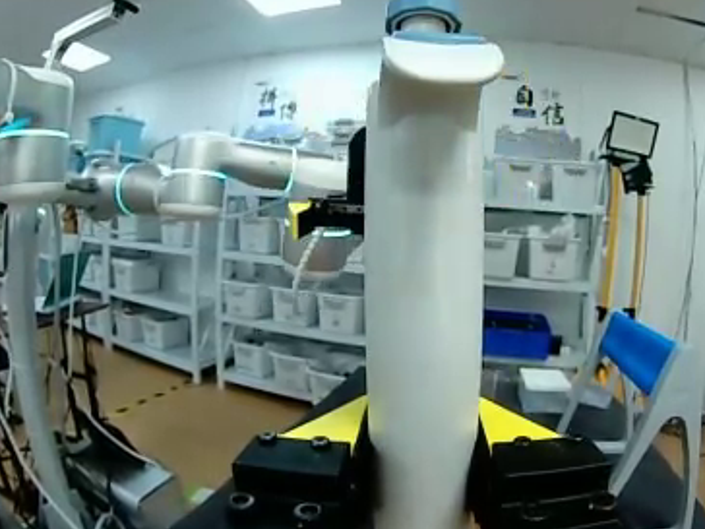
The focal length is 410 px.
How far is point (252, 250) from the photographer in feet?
8.714

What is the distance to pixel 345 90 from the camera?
113.79 inches

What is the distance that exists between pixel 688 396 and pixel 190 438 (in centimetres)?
224.6

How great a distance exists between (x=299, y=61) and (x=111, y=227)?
7.061ft

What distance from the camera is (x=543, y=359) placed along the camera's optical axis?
193.3 centimetres

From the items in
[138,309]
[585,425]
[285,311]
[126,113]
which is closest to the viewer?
[585,425]

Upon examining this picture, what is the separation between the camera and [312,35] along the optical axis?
9.205 ft

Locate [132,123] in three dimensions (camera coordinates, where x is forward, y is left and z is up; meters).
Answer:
(3.271, 2.110, 1.266)

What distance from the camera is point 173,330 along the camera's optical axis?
3100mm

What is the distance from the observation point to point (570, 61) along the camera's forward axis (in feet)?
7.629

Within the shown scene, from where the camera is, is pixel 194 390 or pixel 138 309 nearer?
pixel 194 390

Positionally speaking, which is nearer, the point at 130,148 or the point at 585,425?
the point at 585,425

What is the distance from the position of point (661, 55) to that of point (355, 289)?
2.855 metres

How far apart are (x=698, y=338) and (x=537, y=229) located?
1.613m

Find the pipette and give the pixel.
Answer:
(427,326)

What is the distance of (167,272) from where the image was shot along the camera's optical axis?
3477 millimetres

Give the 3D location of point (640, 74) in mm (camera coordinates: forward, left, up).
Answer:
(2146, -1990, 1373)

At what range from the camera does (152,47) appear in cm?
296.1
